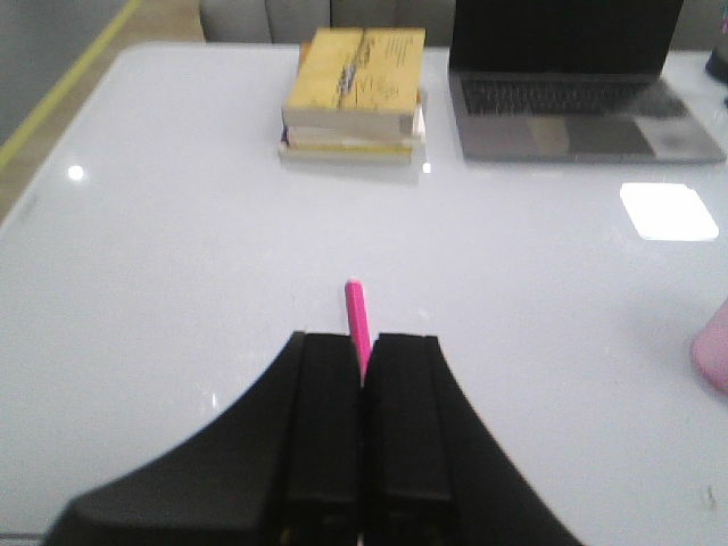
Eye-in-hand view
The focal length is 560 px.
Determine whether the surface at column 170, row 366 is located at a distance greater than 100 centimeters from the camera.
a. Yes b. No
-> b
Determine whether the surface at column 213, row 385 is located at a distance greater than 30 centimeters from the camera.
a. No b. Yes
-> b
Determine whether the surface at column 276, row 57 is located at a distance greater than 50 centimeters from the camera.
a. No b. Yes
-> b
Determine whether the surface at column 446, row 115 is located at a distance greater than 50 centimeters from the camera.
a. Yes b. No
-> a
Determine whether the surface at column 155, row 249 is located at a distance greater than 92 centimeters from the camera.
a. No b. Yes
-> a
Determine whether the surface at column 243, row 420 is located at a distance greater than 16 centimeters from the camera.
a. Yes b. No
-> b
